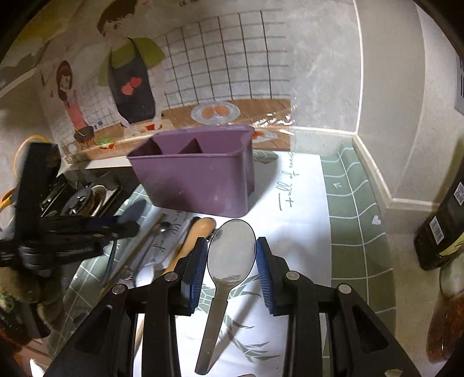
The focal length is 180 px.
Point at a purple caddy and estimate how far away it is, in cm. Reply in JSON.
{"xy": [200, 180], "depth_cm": 22.7}
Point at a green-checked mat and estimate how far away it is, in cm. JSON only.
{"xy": [359, 232], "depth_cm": 20.0}
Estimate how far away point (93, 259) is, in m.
0.231
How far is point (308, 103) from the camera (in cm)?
29.6
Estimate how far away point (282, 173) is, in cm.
32.1
